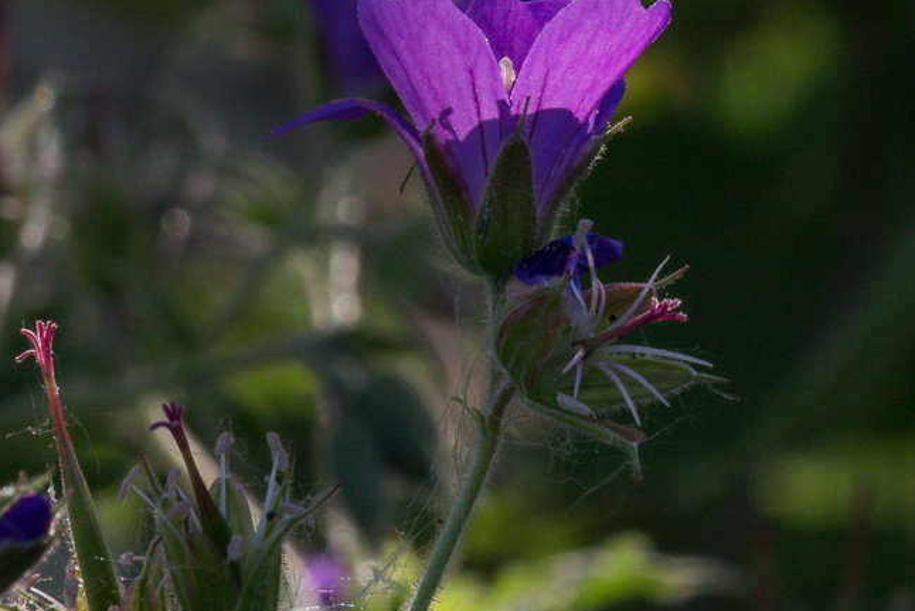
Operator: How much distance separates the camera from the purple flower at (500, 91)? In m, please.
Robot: 0.161 m
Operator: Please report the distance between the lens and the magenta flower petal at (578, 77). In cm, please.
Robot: 16.0 cm
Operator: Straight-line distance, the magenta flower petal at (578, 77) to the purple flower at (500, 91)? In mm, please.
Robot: 5 mm
